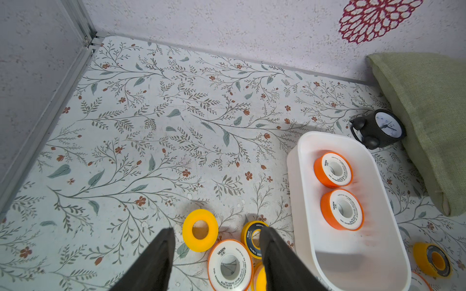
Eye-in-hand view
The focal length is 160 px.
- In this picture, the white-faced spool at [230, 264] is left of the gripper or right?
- right
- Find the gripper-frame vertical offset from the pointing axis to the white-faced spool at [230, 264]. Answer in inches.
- down by 7.9 inches
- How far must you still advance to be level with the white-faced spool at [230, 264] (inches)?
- around 3.7 inches
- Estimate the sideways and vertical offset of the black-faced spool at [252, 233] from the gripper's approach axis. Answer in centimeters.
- right by 5.2 centimeters, then down by 16.5 centimeters
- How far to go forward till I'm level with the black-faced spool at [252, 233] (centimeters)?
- around 12.2 centimeters
